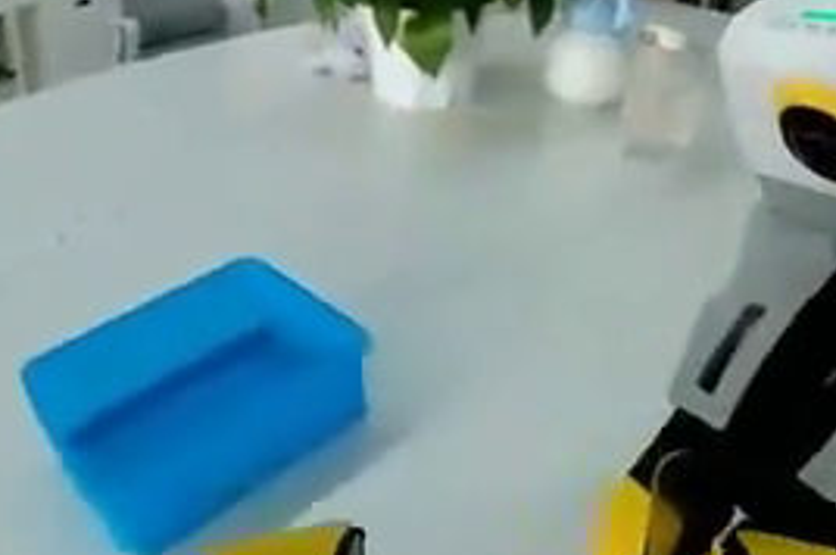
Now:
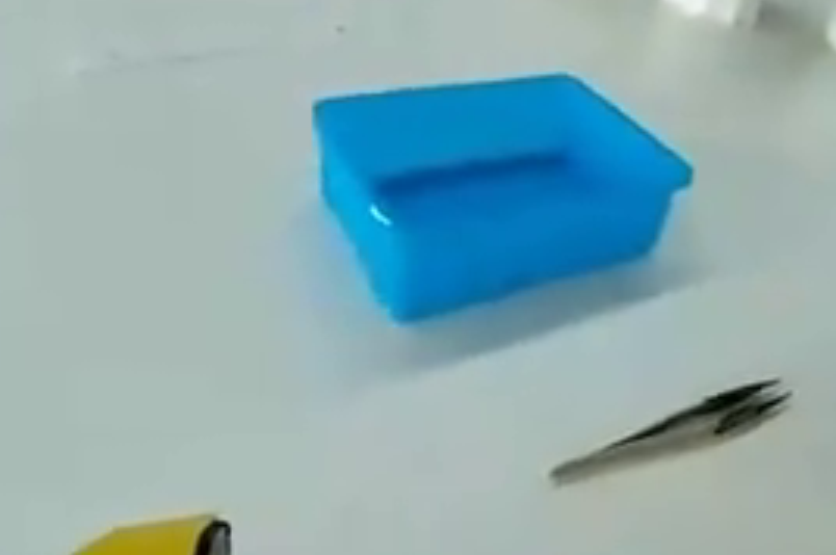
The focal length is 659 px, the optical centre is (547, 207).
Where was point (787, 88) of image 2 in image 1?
[507, 165]
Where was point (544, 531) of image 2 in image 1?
out of view
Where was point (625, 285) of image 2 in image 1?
[342, 460]
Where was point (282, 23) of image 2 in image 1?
[12, 247]
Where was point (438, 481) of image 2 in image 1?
out of view
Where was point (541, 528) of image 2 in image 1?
out of view
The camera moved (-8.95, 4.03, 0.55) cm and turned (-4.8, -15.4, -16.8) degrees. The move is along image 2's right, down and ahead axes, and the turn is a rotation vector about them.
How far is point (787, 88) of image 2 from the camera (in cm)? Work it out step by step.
Same point in image 1: (507, 165)
Lens distortion: too large to triangulate
Depth by eye ≈ 62.9 cm
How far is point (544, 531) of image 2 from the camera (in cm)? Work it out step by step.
Same point in image 1: out of view, so can't triangulate
Depth by eye ≈ 21.7 cm
